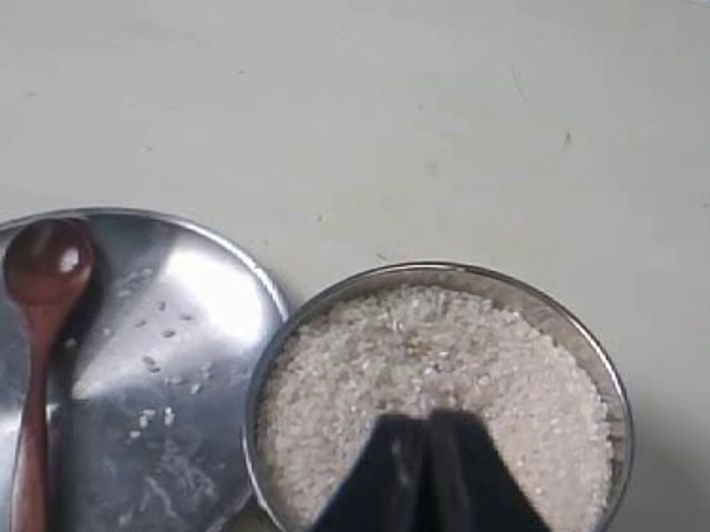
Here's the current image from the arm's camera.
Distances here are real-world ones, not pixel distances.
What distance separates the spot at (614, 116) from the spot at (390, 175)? 0.145 meters
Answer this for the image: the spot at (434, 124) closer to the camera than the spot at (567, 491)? No
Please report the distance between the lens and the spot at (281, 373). 0.350 meters
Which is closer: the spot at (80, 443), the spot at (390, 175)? The spot at (80, 443)
